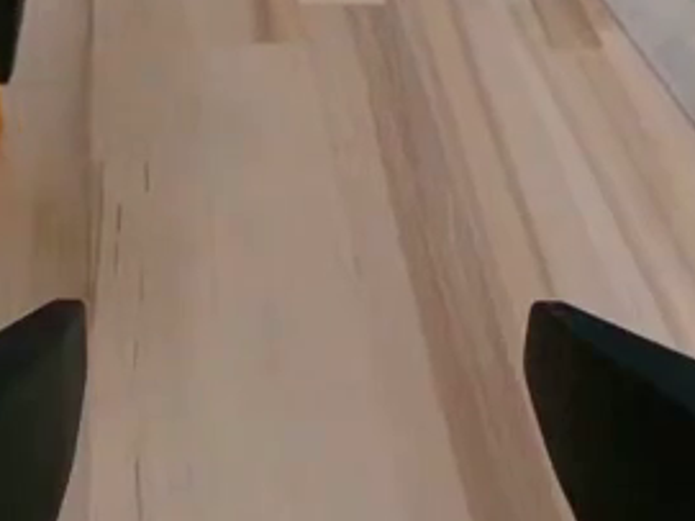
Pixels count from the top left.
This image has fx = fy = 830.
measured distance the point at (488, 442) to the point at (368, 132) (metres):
0.131
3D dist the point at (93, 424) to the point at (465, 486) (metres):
0.114
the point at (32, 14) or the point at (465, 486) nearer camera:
point at (465, 486)
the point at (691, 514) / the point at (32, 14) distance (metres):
0.335
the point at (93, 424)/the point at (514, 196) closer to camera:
point at (93, 424)
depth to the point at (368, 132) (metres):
0.337
